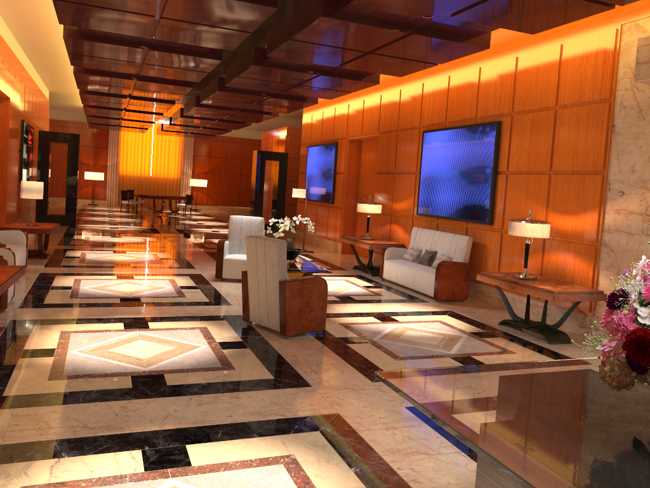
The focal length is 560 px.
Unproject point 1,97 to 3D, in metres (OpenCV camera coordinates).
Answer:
(-5.88, -2.25, 10.22)

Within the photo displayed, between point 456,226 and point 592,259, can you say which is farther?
point 456,226

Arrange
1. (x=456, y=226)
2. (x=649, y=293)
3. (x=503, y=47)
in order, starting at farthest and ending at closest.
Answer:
(x=456, y=226) → (x=503, y=47) → (x=649, y=293)

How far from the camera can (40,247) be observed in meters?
9.23

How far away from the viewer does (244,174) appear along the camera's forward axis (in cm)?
2862

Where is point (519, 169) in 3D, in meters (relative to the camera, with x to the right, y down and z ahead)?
(2.59, -0.68, 7.48)

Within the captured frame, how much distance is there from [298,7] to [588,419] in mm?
7683

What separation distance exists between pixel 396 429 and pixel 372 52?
5136 millimetres

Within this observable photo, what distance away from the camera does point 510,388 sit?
2.23m

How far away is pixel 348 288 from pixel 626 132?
14.0 ft

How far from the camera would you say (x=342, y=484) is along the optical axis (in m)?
2.84

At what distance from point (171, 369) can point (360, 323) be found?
2.53 m

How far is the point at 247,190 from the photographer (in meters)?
28.8

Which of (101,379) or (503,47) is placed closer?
(101,379)

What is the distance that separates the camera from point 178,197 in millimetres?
22839

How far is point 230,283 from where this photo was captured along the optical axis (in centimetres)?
830

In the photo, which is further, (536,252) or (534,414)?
(536,252)

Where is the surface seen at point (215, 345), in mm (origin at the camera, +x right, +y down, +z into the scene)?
(-994, 1123, 5104)

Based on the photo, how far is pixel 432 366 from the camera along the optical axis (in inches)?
193

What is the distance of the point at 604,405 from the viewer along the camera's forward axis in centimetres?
211

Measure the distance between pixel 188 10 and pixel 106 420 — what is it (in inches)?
171

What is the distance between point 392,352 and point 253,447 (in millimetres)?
2324

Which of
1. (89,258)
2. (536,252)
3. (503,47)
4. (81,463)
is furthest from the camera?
(89,258)
